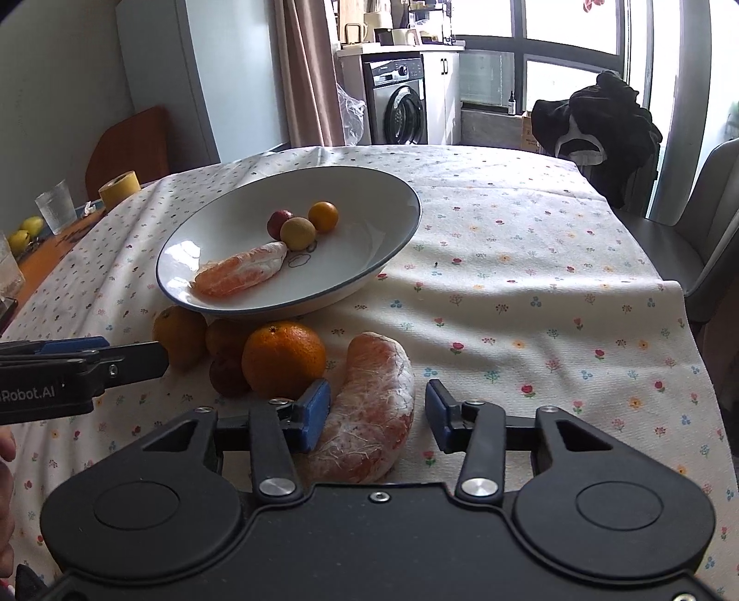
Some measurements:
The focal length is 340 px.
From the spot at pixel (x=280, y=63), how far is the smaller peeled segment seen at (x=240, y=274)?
1144 millimetres.
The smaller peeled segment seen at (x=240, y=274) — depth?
224 millimetres.
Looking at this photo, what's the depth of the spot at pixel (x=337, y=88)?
1136 millimetres.
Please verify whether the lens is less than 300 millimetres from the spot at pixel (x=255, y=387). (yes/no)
Yes.
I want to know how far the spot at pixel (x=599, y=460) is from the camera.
56 millimetres.
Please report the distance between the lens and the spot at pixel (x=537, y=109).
920 millimetres.
